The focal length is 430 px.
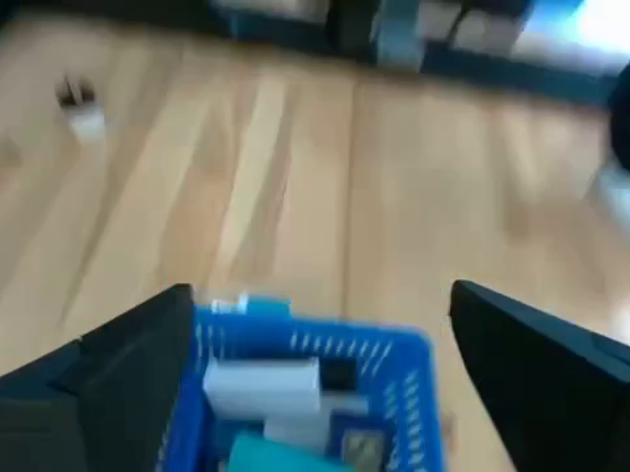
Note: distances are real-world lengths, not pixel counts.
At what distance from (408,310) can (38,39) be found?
45.2cm

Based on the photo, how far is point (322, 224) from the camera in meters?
0.350

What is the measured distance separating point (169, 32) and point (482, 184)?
367 mm

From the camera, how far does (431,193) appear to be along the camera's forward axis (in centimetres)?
39.0

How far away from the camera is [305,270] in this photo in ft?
1.064

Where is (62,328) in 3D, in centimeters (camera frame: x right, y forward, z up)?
(-16.4, 26.8, -6.0)

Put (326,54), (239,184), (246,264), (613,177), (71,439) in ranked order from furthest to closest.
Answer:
(326,54) → (613,177) → (239,184) → (246,264) → (71,439)

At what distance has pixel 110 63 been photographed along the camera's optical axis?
42.0 centimetres

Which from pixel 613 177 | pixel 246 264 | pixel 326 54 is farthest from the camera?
pixel 326 54

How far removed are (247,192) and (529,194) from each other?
26.2cm

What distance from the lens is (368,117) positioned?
17.15 inches

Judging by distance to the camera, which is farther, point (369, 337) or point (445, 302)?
point (445, 302)

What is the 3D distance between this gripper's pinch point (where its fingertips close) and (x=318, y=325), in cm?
13.3

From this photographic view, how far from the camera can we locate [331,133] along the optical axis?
413 mm

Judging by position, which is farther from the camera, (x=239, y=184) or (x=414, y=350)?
(x=239, y=184)

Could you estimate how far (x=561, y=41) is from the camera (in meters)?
0.545

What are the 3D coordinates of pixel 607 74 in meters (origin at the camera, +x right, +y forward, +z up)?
(0.340, 0.513, 0.189)

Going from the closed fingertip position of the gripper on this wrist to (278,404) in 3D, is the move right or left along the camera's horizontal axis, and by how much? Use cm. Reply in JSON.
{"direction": "left", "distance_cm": 2.4}

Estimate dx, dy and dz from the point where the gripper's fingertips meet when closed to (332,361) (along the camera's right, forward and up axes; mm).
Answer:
(6, 143, -56)

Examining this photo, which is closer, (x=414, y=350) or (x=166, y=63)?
(x=414, y=350)

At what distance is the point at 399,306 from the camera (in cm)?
32.1

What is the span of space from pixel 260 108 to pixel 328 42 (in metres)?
0.119

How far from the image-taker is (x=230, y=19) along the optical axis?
454mm

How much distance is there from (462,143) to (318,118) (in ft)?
0.482

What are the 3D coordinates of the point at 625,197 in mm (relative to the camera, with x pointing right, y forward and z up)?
(288, 411, 36)

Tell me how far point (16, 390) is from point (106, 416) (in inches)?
0.55

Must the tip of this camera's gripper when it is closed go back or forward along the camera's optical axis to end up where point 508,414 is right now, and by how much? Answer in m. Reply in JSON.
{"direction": "back", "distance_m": 0.023}
